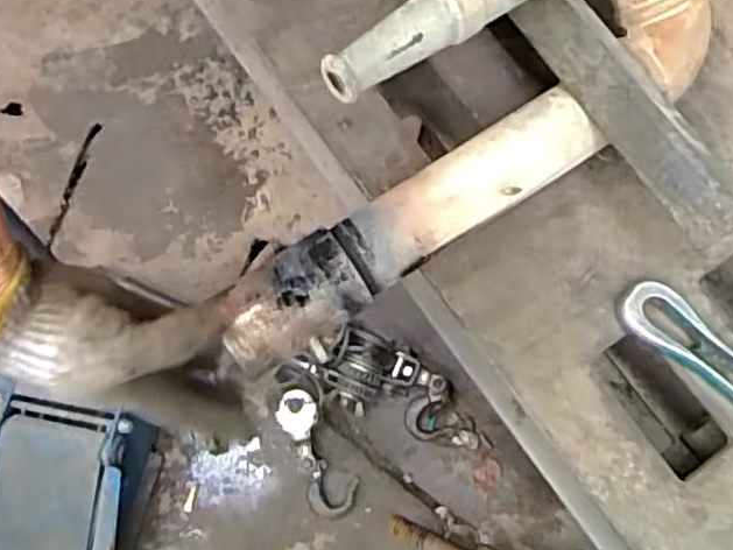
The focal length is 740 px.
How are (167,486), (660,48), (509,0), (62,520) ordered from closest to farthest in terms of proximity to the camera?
(509,0), (660,48), (62,520), (167,486)

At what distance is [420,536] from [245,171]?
0.618 meters

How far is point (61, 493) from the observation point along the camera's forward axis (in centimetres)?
94.2

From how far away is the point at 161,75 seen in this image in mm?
1255

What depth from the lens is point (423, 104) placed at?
714 millimetres

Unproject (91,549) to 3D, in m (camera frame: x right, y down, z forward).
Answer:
(-0.343, 0.343, 0.929)

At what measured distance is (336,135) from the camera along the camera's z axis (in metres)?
0.593

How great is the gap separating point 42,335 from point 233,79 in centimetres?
89.2

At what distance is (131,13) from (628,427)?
1124 millimetres

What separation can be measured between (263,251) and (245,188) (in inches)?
4.50

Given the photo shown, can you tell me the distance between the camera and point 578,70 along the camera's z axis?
52.3 centimetres

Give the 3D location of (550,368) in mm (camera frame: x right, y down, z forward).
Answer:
(137, 70, 542)

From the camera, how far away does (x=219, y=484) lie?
1.049 m

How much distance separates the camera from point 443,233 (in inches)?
20.62

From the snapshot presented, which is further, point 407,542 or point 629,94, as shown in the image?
point 407,542

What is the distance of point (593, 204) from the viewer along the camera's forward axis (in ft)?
1.889

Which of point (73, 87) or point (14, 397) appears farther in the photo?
point (73, 87)

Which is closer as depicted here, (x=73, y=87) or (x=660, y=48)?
(x=660, y=48)

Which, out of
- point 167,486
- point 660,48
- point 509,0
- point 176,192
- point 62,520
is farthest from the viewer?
point 176,192

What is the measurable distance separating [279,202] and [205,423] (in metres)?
0.709

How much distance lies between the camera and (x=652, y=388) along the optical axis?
0.649m

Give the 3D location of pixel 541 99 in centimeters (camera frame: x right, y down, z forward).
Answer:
(12.8, -12.8, 53.6)

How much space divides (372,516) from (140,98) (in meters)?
0.776
